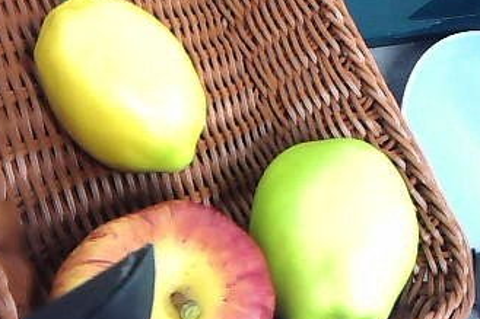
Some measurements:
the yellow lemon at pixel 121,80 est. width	8.0 cm.
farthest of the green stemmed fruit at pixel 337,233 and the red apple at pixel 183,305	The green stemmed fruit.
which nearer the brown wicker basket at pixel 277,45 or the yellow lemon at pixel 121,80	The yellow lemon.
